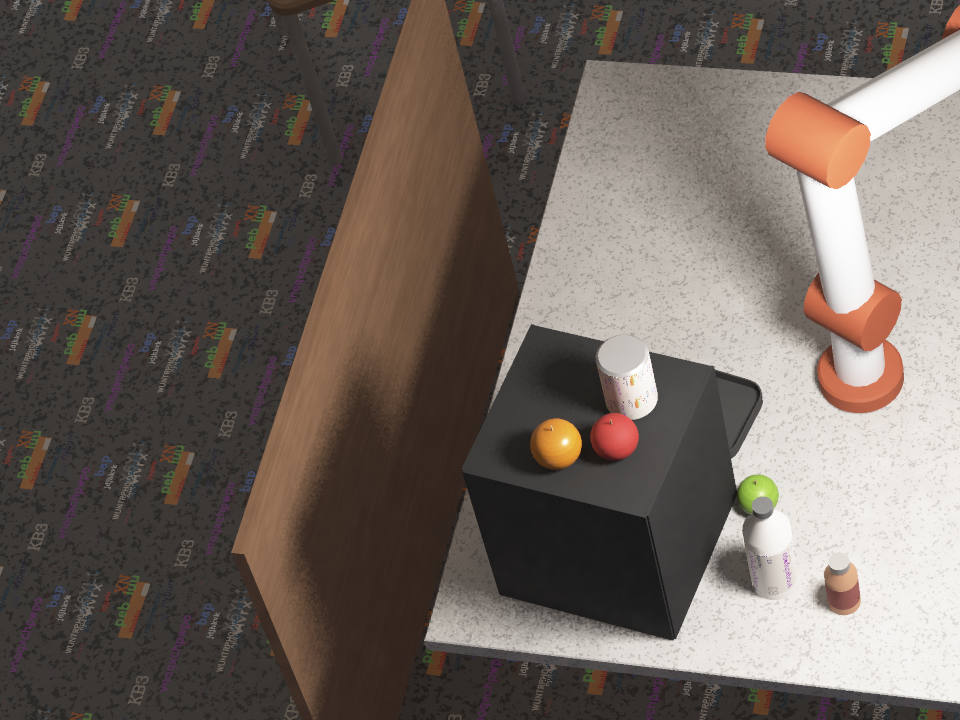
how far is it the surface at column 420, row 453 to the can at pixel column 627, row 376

about 107 cm

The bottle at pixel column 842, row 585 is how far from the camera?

about 445 cm

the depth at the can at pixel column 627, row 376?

about 429 cm

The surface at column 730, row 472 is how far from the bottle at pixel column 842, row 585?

about 27 cm

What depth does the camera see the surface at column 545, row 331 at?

about 450 cm

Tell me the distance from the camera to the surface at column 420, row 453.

about 531 cm

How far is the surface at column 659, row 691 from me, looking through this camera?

about 527 cm

